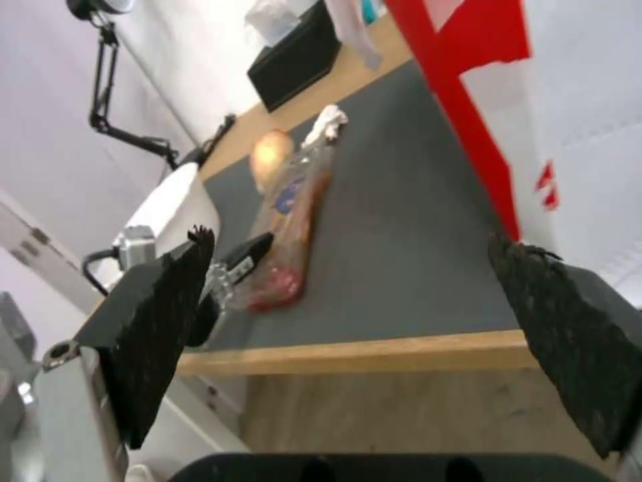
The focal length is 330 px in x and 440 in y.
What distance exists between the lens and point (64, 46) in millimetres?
1077

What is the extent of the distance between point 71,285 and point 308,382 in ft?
2.88

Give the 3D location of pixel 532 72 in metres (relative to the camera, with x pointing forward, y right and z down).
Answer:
(0.146, 0.095, -0.057)

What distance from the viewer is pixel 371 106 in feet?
1.74

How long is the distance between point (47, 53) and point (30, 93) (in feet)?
0.38

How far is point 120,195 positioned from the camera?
1.26 m

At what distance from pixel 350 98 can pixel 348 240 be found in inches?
11.20

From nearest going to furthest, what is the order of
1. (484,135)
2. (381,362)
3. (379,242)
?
(484,135), (381,362), (379,242)

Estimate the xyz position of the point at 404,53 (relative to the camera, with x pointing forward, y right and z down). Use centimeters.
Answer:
(56.8, 14.4, -24.7)

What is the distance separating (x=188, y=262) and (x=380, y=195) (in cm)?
31.2

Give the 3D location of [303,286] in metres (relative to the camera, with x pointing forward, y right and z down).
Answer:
(0.386, -0.022, 0.041)

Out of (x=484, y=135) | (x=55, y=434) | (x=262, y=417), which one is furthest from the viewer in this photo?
(x=262, y=417)

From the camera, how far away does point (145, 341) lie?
8.3 cm

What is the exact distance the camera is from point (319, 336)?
0.33 metres

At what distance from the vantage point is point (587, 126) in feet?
0.48

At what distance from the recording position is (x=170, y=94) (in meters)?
1.09

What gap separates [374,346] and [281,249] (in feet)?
0.50

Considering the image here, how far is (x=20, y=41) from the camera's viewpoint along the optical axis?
1.04 m

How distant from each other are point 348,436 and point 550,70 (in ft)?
3.67

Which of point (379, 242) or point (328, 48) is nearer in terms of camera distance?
point (379, 242)

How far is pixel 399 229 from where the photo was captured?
1.129 feet

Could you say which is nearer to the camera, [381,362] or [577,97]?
[577,97]
